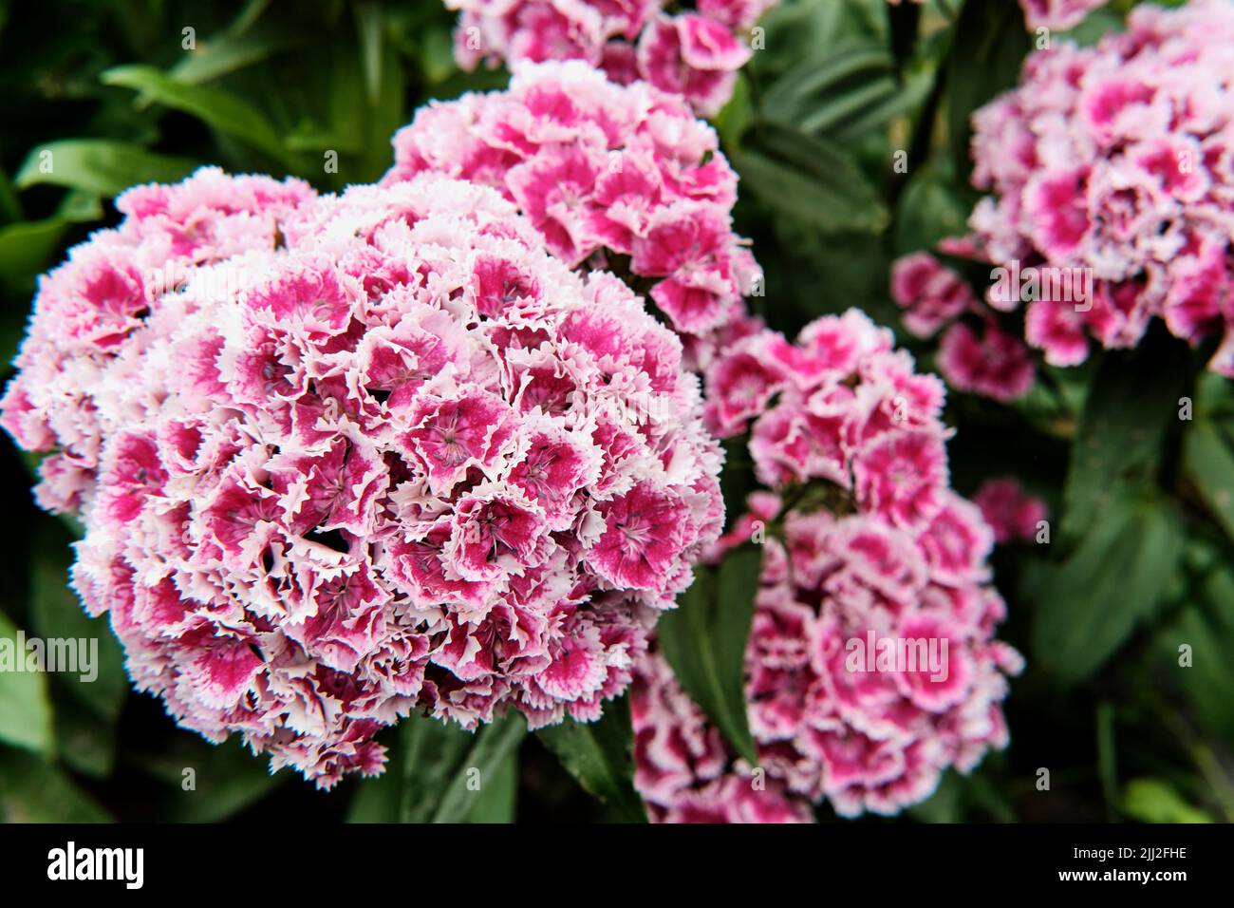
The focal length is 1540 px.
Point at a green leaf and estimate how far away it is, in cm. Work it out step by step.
Location: (716, 641)
Endpoints: (720, 562), (751, 765)
Apparent span = sqrt((751 - 720)^2 + (765 - 562)^2) = 205 px
Real span: about 4.0 cm
Depth = focal length * real span / apparent span = 1540 * 4.0 / 205 = 30.0 cm
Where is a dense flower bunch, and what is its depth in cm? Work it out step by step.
Location: (843, 592)
Endpoints: (828, 800), (862, 314)
Apparent span = sqrt((862 - 828)^2 + (800 - 314)^2) = 487 px
Real span: about 10.0 cm
Depth = focal length * real span / apparent span = 1540 * 10.0 / 487 = 31.6 cm
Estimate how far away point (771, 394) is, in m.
0.300
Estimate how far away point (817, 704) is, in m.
0.313
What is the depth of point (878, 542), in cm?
32.0
